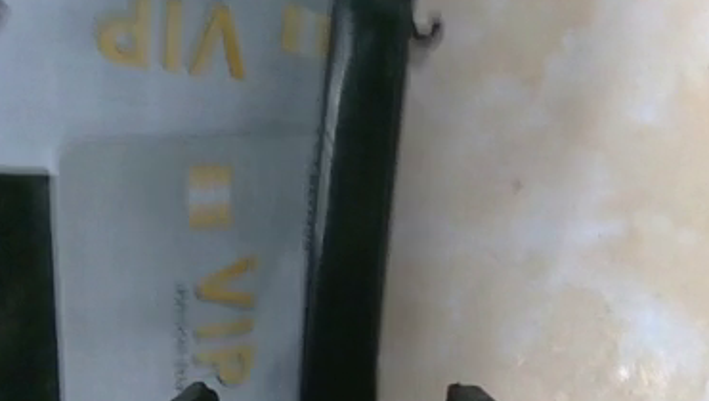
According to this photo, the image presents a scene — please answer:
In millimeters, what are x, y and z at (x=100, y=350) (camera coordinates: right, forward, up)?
(-44, 140, -26)

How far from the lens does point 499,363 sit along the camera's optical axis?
180 millimetres

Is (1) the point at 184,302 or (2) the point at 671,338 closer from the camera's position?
(1) the point at 184,302

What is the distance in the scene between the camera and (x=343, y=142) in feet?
0.323

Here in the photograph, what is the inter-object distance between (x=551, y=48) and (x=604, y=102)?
1.6 centimetres

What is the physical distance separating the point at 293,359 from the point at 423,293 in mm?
34

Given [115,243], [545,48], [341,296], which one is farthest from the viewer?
[545,48]

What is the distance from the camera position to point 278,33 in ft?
0.493

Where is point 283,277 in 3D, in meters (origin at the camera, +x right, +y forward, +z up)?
(-0.013, 0.158, -0.015)

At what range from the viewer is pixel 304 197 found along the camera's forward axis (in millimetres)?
157

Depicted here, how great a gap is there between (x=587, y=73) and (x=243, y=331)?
8.8 cm

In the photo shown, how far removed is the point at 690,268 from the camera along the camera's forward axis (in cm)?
17.6

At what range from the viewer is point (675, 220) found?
175mm

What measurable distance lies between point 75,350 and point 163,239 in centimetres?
2.4

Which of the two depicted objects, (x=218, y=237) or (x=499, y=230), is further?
(x=499, y=230)

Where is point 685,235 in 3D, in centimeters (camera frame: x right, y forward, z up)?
(7.0, 17.6, -0.8)

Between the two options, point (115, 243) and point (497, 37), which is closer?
point (115, 243)

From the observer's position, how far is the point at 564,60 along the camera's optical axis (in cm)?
17.4

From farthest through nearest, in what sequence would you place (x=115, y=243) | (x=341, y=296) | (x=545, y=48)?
1. (x=545, y=48)
2. (x=115, y=243)
3. (x=341, y=296)

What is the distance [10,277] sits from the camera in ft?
0.590

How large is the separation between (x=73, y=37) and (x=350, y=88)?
5.5 cm

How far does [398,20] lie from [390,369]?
102 mm

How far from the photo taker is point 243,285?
15.4cm
